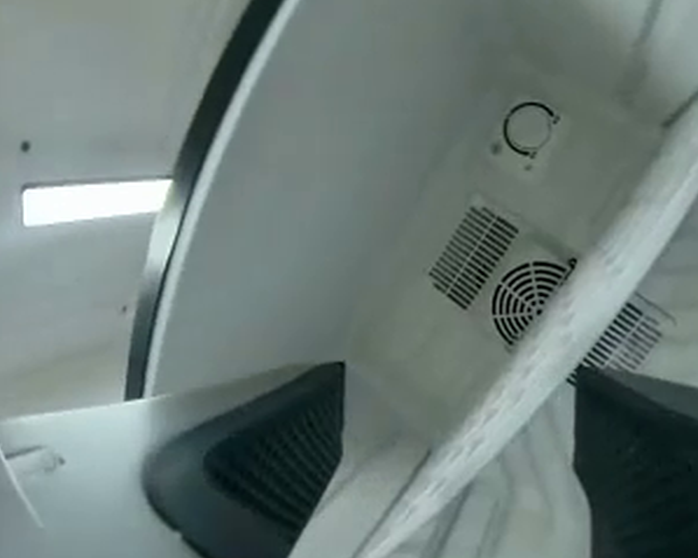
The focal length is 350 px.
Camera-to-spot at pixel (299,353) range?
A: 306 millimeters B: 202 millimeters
A
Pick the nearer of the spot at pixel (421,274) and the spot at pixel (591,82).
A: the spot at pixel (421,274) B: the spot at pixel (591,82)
B
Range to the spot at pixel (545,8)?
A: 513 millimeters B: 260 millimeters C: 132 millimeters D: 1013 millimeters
C
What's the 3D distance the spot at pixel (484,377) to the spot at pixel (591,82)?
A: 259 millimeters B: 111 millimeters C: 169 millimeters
A
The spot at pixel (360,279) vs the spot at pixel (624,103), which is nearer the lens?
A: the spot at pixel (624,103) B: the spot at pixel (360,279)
A
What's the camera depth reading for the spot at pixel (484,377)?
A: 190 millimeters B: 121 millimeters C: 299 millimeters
C
